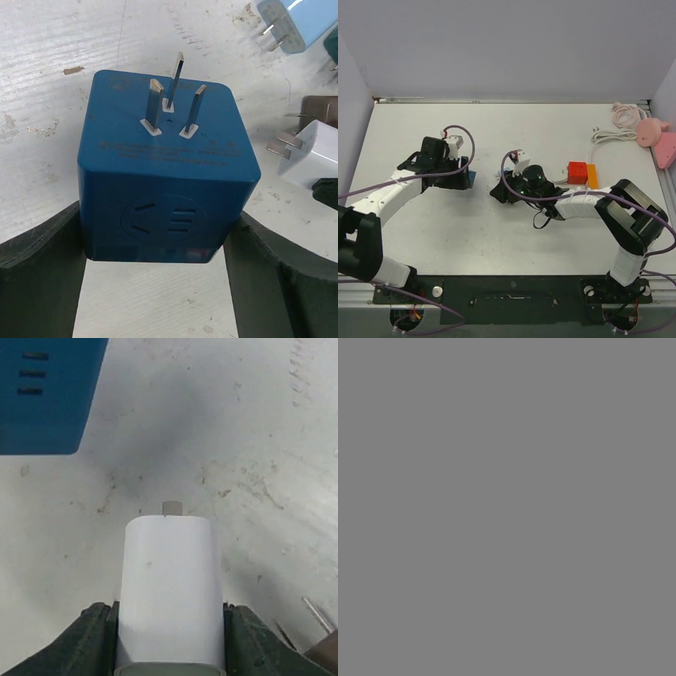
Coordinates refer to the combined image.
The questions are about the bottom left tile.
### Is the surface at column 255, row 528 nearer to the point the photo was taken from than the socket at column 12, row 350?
no

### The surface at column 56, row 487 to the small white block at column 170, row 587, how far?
6.0 inches

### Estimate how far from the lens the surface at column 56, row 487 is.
10.4 inches

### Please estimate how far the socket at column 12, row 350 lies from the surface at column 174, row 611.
3.5 inches

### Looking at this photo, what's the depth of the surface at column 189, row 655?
4.5 inches

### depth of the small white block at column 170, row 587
5.0 inches

